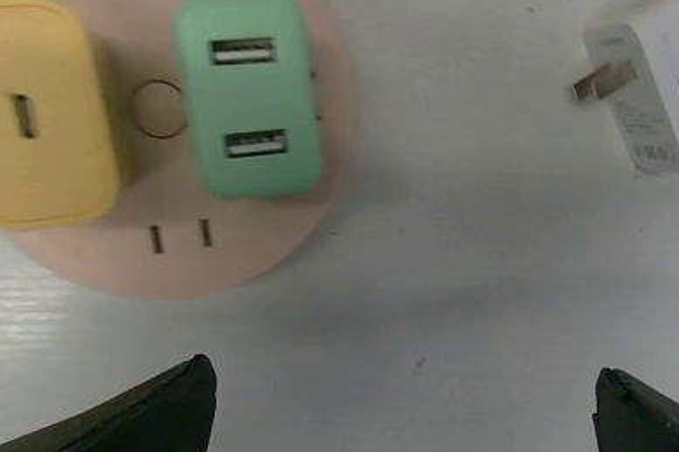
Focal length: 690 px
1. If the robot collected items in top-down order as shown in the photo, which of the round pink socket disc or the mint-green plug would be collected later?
the round pink socket disc
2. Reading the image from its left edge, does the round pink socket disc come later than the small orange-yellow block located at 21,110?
yes
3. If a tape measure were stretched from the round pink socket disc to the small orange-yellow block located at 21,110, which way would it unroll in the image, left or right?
left
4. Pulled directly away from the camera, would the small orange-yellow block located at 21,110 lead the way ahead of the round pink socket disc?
no
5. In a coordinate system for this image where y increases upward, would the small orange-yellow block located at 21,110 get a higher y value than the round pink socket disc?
yes
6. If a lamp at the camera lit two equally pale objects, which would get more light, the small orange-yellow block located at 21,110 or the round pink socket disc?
the small orange-yellow block
